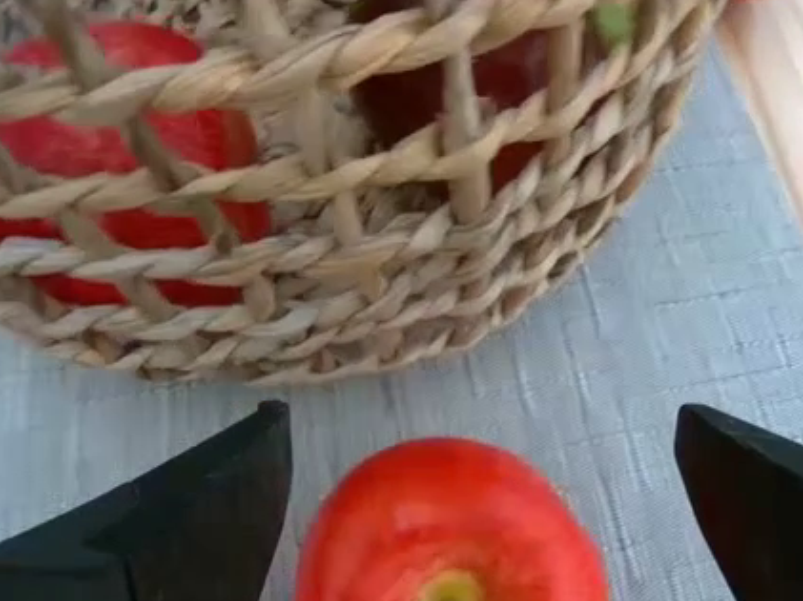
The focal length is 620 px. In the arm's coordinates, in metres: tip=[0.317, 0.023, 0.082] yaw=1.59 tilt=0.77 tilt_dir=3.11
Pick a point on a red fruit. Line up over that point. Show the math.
Red fruit: pixel (451, 573)
Spot straight below the gripper: (476, 457)
Gap right in the picture ≈ -0.006 m
Gap up in the picture ≈ -0.024 m
Picture right, in the arm's axes = (cos(yaw), sin(yaw)) = (cos(1.59), sin(1.59)) = (-0.019, 1.000)
Picture up, in the arm's axes = (-sin(yaw), cos(yaw)) = (-1.000, -0.019)
Move = gap right × picture right + gap up × picture up = -0.006 × (-0.019, 1.000) + (-0.024) × (-1.000, -0.019) = (0.024, -0.006) m
Target = tip + move = (0.317, 0.023) + (0.024, -0.006) = (0.341, 0.017) m
Length of the move = √(0.024² + (-0.006)²) = 0.025 m
Lined up before moving (within 0.02 m)? 0.025 ≥ 0.02, so no
